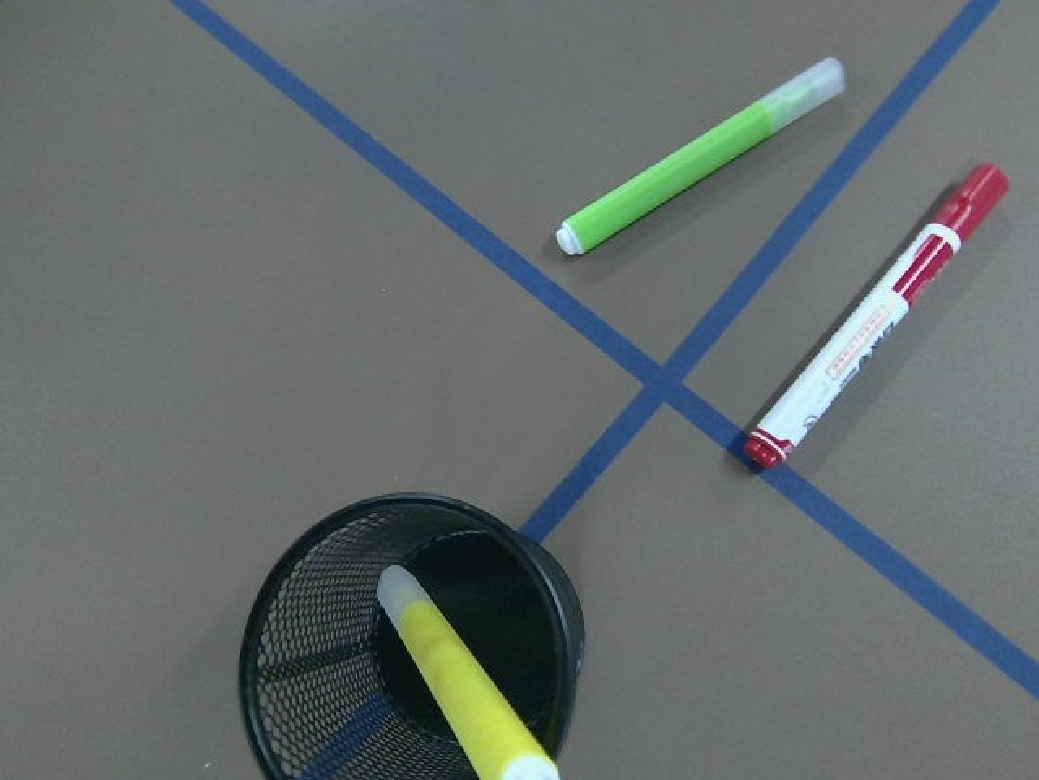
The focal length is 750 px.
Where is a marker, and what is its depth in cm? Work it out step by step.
Pixel: (885, 304)
Edges: (755, 461), (997, 170)
Size in pixels = √((997 - 755)² + (461 - 170)²) = 378 px
Actual size ≈ 14.6 cm
Distance = focal length × actual size / size in pixels = 750 × 14.6 / 378 = 29.0 cm
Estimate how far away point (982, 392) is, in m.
0.281
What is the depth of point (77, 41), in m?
0.380
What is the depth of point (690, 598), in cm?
28.0
